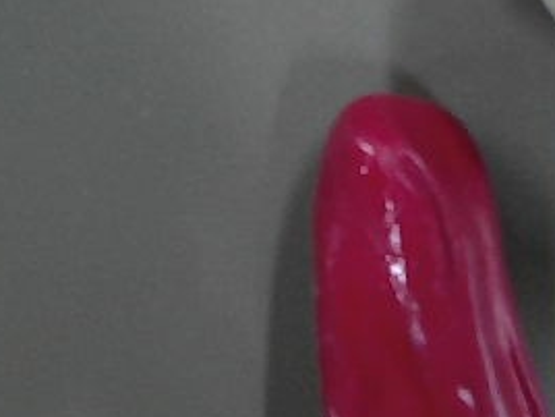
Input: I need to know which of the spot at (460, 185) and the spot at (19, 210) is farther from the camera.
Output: The spot at (19, 210), it's more distant.
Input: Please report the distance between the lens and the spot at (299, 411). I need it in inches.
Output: The spot at (299, 411) sits about 6.4 in away.
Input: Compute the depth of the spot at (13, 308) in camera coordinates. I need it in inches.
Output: The camera is 6.3 in from the spot at (13, 308).
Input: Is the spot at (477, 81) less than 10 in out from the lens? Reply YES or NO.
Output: YES.
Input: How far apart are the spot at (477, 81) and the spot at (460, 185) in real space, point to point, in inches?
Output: It comes to 1.0 in.
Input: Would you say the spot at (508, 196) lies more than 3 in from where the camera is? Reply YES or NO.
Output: YES.
